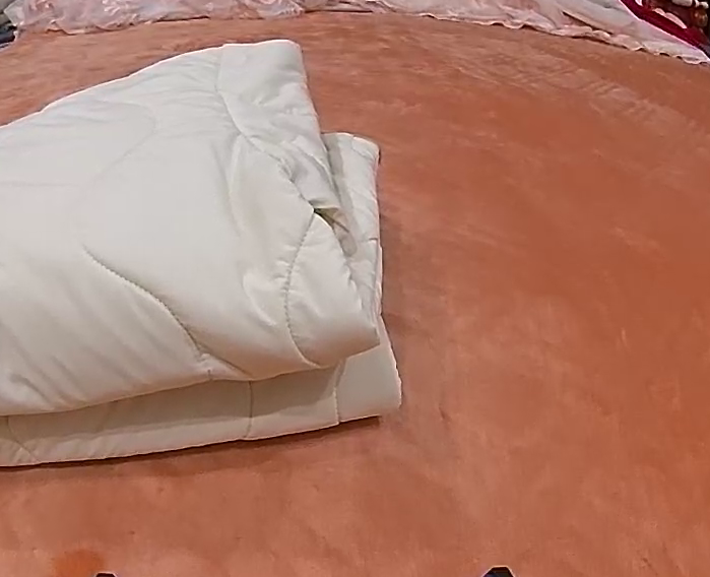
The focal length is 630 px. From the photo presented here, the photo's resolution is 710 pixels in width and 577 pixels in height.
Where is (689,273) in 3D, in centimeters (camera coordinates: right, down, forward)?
(25.0, -2.2, 42.8)

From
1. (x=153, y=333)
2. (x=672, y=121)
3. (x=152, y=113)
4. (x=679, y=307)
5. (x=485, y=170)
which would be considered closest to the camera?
(x=153, y=333)

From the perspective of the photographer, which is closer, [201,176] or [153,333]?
[153,333]

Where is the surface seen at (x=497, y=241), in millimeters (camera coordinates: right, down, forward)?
(100, -35, 438)

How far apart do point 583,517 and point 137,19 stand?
1396 mm

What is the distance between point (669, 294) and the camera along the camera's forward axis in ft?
1.303

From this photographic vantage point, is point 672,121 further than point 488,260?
Yes

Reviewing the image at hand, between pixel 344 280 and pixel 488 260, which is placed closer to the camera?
pixel 344 280

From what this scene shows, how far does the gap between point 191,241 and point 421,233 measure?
0.240 m

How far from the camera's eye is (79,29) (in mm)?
1282

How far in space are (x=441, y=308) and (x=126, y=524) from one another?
0.213 meters

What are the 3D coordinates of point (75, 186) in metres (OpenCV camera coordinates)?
(-0.116, -0.048, 0.247)

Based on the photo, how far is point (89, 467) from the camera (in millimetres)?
247

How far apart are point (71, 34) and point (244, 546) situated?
55.09 inches

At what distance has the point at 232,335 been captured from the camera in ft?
0.706

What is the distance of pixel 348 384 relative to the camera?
0.851 feet

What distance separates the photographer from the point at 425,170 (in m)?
0.542

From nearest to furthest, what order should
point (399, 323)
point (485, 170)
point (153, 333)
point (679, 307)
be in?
1. point (153, 333)
2. point (399, 323)
3. point (679, 307)
4. point (485, 170)

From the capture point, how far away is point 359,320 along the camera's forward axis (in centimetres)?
21.9

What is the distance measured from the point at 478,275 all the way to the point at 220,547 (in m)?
0.242

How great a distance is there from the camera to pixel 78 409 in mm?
235

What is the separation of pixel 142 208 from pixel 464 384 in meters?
0.172

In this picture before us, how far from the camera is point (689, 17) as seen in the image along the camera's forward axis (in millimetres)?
1918
